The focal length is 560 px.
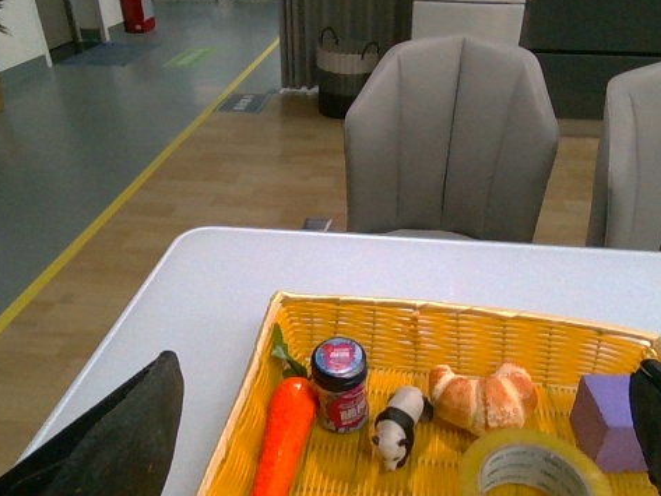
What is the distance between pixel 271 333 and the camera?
20.39 inches

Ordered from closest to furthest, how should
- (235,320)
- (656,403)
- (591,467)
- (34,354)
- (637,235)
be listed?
1. (656,403)
2. (591,467)
3. (235,320)
4. (637,235)
5. (34,354)

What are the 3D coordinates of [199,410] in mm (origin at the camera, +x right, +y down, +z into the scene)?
(-126, 156, 537)

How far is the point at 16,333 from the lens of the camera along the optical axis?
1.754m

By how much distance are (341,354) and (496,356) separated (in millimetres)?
179

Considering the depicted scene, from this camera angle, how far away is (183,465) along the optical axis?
0.478 meters

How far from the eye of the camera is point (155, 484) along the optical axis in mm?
90

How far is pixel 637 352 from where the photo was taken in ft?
1.728

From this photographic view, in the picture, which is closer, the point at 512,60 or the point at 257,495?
the point at 257,495

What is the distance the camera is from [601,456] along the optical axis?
17.45 inches

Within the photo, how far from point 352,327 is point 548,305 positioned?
0.276m

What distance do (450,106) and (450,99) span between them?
0.013 metres

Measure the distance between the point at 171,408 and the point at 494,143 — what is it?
3.354 feet

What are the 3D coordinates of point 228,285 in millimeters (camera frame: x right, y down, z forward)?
(-133, 49, 734)

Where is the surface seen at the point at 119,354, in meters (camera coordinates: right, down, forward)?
(-0.232, 0.117, 0.620)

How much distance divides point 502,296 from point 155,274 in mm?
458

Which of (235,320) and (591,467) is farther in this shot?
(235,320)

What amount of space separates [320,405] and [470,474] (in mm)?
141

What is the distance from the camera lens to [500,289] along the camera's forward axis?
2.339ft

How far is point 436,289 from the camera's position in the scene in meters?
0.715

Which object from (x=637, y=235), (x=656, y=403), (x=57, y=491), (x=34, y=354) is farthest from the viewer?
(x=34, y=354)

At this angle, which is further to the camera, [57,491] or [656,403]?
[656,403]

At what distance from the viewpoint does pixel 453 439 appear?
0.491 meters
